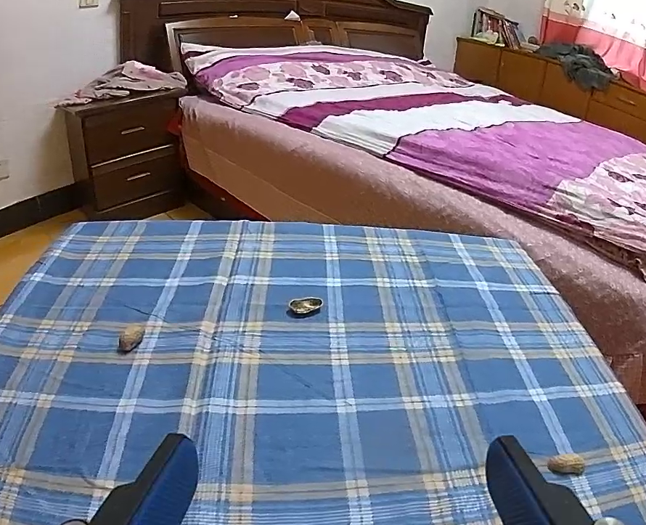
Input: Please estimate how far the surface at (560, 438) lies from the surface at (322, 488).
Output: It comes to 0.18 m.
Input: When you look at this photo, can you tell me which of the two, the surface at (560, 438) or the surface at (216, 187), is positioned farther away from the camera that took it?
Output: The surface at (216, 187), I'd say.
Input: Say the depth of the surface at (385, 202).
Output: 1.03 m from the camera.
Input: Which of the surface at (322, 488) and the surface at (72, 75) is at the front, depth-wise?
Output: The surface at (322, 488) is the nearer one.
